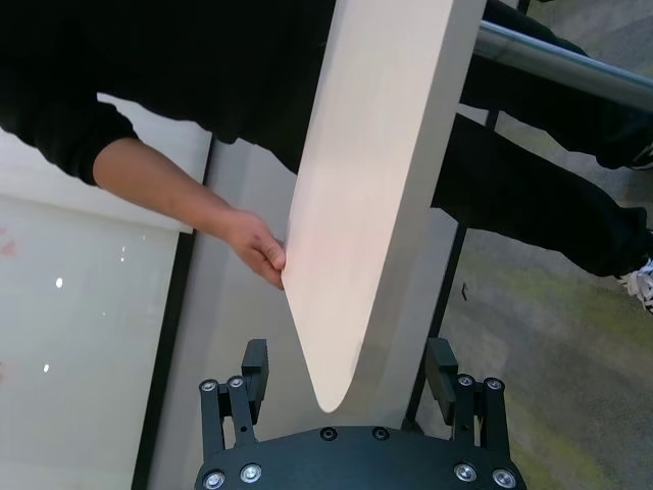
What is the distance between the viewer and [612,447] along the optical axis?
85.1 cm

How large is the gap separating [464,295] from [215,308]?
917mm

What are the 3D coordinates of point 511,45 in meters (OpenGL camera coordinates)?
(0.177, 0.190, -0.369)

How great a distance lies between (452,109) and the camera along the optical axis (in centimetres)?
18.6

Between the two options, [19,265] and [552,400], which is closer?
[552,400]

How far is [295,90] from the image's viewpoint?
0.585m

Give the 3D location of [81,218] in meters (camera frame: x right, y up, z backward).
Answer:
(-0.783, 0.098, -1.292)

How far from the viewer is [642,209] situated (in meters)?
0.777

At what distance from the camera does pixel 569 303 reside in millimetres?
1033

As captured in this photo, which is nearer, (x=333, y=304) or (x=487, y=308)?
(x=333, y=304)

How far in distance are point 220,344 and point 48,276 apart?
610 millimetres

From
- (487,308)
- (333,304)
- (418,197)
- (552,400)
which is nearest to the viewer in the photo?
(418,197)

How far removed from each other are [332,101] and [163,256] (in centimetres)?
111.4

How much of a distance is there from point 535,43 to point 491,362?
1124 mm

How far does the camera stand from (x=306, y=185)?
0.467 metres

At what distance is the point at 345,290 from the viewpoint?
9.92 inches

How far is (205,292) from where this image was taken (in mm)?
1410

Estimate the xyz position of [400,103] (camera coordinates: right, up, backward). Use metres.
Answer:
(0.042, 0.078, -0.214)

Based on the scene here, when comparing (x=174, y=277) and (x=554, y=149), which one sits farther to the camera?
(x=174, y=277)

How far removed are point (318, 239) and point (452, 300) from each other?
1343 mm

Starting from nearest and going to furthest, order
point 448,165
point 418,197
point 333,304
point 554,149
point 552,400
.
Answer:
point 418,197, point 333,304, point 448,165, point 552,400, point 554,149

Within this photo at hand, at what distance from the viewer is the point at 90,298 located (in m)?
1.339

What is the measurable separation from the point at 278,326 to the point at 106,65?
1096mm
